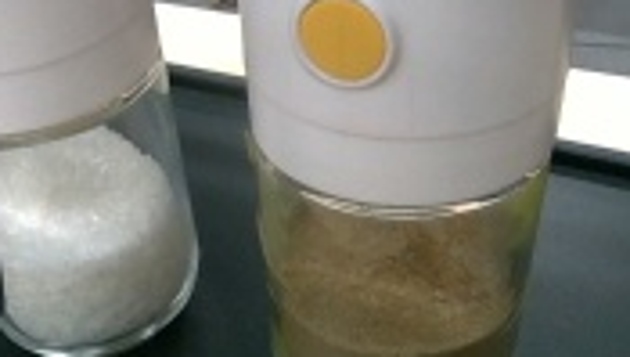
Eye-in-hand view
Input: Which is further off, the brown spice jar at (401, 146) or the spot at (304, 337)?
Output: the spot at (304, 337)
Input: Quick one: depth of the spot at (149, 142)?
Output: about 0.182m
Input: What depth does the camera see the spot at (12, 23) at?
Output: about 0.141m
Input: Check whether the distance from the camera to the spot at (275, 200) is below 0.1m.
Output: no
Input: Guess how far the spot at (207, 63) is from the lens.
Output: about 0.355m
